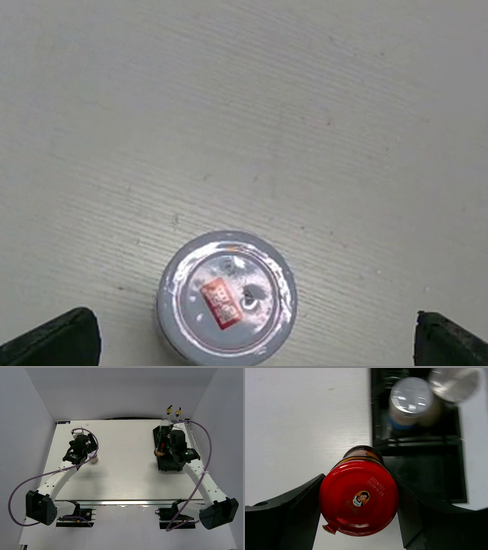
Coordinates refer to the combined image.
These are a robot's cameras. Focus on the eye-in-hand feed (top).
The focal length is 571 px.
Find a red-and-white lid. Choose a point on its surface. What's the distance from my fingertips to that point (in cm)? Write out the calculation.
Where the fingertips would meet: pixel (253, 324), depth ≈ 14.9 cm
Red-and-white lid: pixel (228, 301), depth ≈ 24.6 cm
Forward = object depth − fingertip depth = 24.6 − 14.9 = 9.7 cm
Right of the fingertips ≈ -1.5 cm
Down from the fingertips ≈ 0.1 cm
Total distance = √(forward² + right² + down²) = √(9.7² + (-1.5)² + 0.1²) = 9.8 cm
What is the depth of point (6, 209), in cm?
32.2
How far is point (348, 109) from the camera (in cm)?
38.1
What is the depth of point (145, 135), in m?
0.347
